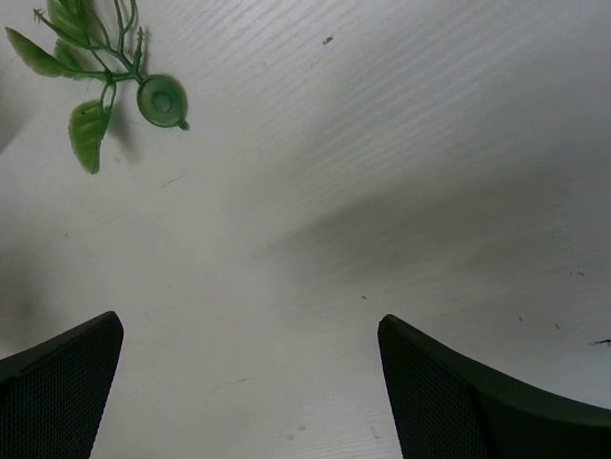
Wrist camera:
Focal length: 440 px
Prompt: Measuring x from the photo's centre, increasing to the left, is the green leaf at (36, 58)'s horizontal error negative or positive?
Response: positive

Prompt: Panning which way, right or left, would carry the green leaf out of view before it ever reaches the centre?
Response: right

